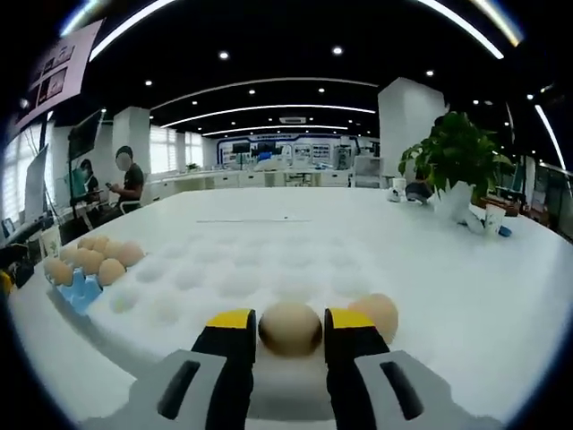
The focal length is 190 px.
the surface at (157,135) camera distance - 430.3 cm
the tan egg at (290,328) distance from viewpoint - 9.1 cm
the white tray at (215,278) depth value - 17.3 cm
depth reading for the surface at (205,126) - 527.8 cm
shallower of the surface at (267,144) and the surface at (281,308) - The surface at (281,308)
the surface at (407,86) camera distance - 217.6 cm
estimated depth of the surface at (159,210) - 61.1 cm
